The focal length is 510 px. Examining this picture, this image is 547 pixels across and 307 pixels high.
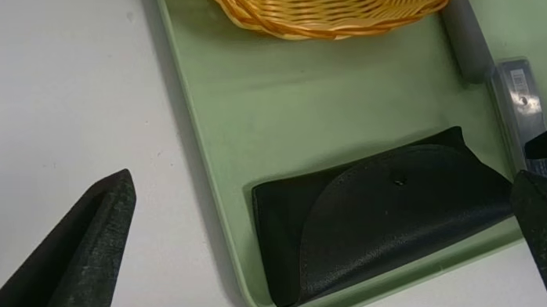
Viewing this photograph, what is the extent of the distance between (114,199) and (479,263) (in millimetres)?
307

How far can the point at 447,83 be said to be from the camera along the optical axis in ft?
1.21

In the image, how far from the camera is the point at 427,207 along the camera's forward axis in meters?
0.29

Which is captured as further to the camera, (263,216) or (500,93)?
(500,93)

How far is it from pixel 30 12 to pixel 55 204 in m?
0.10

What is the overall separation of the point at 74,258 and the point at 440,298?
0.29 metres

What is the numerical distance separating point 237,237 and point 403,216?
96mm

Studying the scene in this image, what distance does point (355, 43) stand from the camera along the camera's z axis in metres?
0.35

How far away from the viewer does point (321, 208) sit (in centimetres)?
27.8

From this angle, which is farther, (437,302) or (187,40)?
(437,302)

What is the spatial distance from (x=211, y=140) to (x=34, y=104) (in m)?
0.10

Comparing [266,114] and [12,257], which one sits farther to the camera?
[266,114]

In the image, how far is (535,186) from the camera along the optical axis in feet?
0.36

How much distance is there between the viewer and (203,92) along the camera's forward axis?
0.992ft

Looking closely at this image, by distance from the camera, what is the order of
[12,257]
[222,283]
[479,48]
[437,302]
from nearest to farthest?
[12,257]
[222,283]
[437,302]
[479,48]

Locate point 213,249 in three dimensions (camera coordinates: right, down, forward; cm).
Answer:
(-3.4, 5.5, 28.7)

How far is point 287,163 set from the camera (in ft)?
1.02

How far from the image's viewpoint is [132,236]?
273mm

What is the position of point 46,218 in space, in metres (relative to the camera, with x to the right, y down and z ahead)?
(-0.117, 0.034, 0.260)

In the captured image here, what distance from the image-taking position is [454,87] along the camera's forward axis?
370 millimetres

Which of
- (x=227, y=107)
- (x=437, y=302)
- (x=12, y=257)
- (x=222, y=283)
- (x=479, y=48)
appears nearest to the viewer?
(x=12, y=257)

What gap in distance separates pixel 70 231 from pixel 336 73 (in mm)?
263

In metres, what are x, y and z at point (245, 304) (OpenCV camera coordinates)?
(-0.016, 0.087, 0.286)
